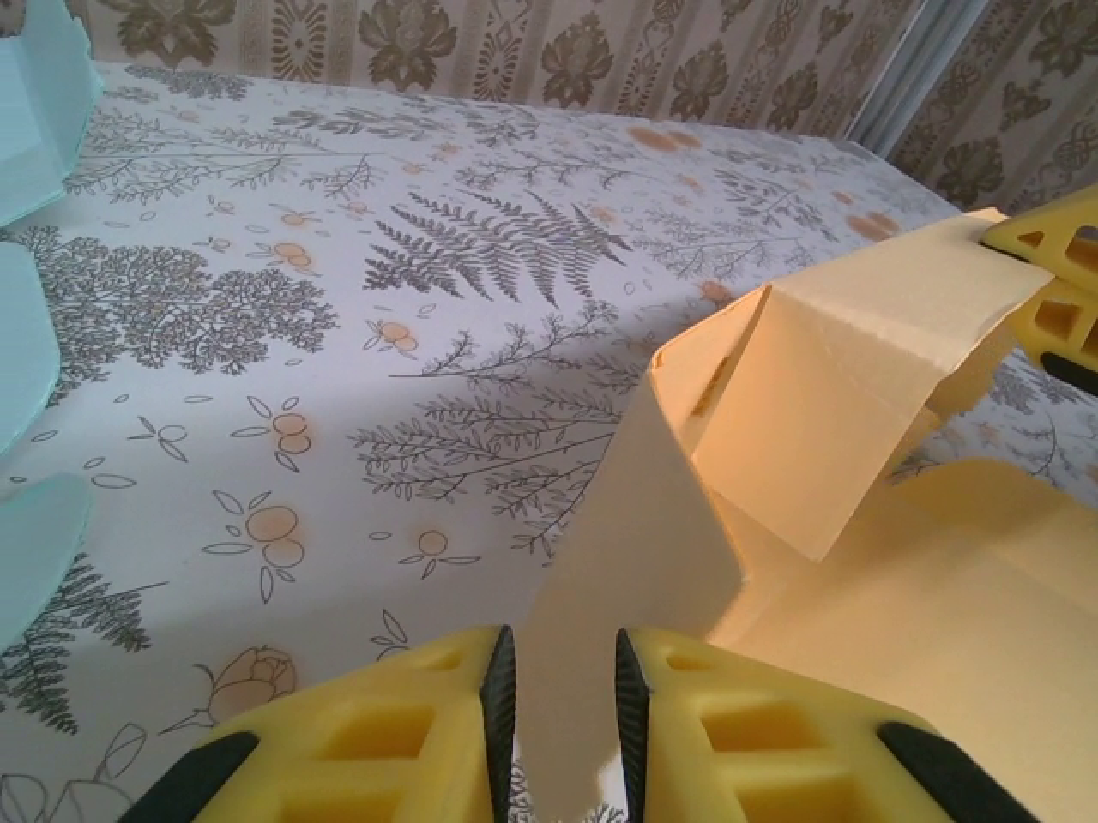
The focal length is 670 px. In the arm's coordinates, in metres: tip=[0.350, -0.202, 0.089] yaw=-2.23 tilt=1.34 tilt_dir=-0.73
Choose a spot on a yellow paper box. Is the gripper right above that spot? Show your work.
Yellow paper box: pixel (923, 573)
Spot straight below the gripper: below the picture
Error right in the picture ≈ 0.161 m
Error up in the picture ≈ 0.101 m
Picture right, in the arm's axes = (cos(yaw), sin(yaw)) = (cos(-2.23), sin(-2.23)) = (-0.612, -0.790)
Picture up, in the arm's axes = (-sin(yaw), cos(yaw)) = (0.790, -0.612)
Move = error right · picture right + error up · picture up = 0.161 · (-0.612, -0.790) + 0.101 · (0.790, -0.612) = (-0.019, -0.189) m
Goal = tip + move = (0.350, -0.202) + (-0.019, -0.189) = (0.331, -0.391) m
Distance to move = √((-0.019)² + (-0.189)²) = 0.190 m
Lined up (within 0.02 m)? 0.190 ≥ 0.02, so no
